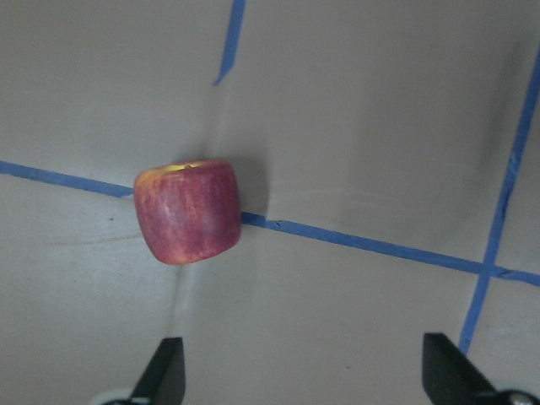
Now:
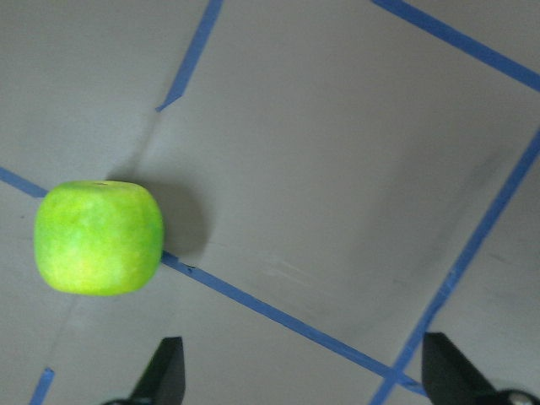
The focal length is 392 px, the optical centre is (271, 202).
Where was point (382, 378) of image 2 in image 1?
[477, 275]
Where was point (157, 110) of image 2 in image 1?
[214, 84]
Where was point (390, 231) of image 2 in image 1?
[448, 136]
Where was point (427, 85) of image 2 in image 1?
out of view
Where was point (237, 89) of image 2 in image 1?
[281, 46]
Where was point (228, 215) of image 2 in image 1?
[300, 163]
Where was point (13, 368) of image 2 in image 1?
[131, 369]
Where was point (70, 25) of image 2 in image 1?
[117, 29]
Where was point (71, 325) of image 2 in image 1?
[178, 309]
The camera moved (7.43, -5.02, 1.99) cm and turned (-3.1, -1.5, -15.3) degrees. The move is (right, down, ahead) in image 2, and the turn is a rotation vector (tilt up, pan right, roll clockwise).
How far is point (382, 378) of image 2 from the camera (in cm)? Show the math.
In image 1: (477, 275)
Lens distortion: small
Without the rotation = (477, 275) rotated by (3.1, 1.5, 15.3) degrees = (464, 307)
Parallax in x = 464 - 382 = 82 px
Pixels from centre = 464 - 271 = 193 px
Depth = (focal length × move right - pixels from centre × move ahead) / parallax = (392 × 7.43 - 193 × 1.99) / 82 = (2912.56 - 384.07) / 82 = 2528.49 / 82 = 30.8 cm
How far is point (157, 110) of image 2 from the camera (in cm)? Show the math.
In image 1: (214, 84)
Lens distortion: small
Without the rotation = (214, 84) rotated by (3.1, 1.5, 15.3) degrees = (260, 51)
Parallax in x = 260 - 157 = 103 px
Pixels from centre = 260 - 271 = -11 px
Depth = (focal length × move right - pixels from centre × move ahead) / parallax = (392 × 7.43 - (-11) × 1.99) / 103 = (2912.56 - (-21.89)) / 103 = 2934.45 / 103 = 28.5 cm
